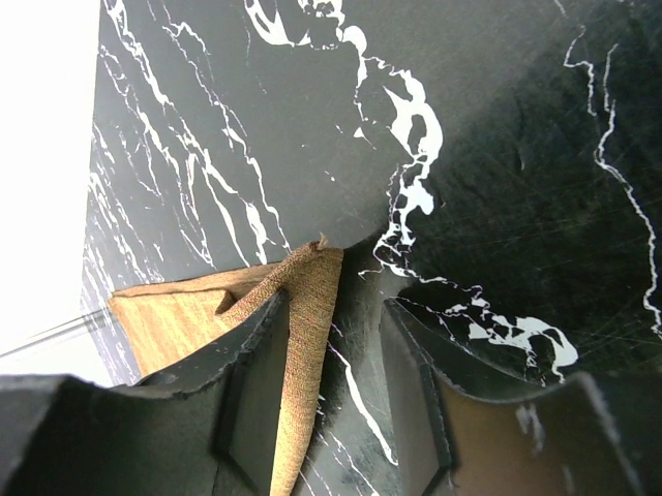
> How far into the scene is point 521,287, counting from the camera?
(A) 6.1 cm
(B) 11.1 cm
B
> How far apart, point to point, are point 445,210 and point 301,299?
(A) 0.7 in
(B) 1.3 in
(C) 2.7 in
C
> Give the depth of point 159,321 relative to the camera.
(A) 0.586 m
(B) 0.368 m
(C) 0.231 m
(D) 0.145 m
B
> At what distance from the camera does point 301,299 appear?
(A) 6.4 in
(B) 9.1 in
A
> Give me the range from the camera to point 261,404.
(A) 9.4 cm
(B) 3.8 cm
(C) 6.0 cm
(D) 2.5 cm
A
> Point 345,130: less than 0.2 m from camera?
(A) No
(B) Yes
B
